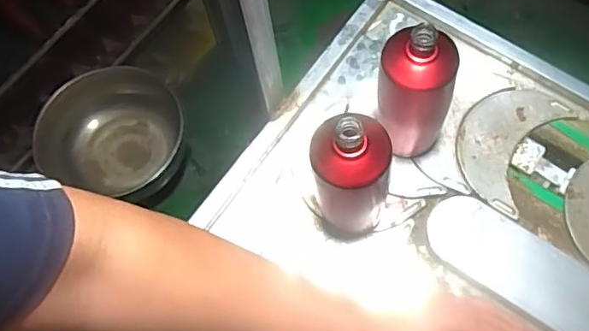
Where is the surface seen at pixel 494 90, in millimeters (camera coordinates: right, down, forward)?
(269, -101, 728)

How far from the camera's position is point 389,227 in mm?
669

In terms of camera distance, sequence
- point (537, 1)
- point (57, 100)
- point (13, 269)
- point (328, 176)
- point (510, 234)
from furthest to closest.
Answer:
point (537, 1) > point (57, 100) > point (510, 234) > point (328, 176) > point (13, 269)

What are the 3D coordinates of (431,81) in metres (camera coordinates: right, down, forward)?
(0.138, -0.084, 0.552)

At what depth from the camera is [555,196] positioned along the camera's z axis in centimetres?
68.7

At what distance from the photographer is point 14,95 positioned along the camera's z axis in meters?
1.423

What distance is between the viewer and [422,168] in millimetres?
700

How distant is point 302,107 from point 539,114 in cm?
31.5

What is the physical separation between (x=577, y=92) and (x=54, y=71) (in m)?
1.248

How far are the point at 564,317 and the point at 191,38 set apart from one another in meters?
1.327

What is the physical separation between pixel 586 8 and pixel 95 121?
133.7 cm

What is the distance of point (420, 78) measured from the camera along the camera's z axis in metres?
0.552

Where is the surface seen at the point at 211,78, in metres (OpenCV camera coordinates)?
(-0.218, -0.234, 1.534)

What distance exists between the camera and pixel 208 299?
14.91 inches

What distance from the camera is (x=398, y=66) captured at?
0.556m

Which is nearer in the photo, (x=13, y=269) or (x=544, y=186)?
(x=13, y=269)

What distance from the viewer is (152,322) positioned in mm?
371

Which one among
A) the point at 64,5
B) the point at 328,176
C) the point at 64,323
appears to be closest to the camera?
the point at 64,323

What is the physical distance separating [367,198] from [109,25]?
1.106 m

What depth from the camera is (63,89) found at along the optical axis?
1396 millimetres

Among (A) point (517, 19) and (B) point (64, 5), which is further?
(A) point (517, 19)

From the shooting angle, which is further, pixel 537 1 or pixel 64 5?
pixel 537 1

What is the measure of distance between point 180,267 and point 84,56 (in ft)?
4.173
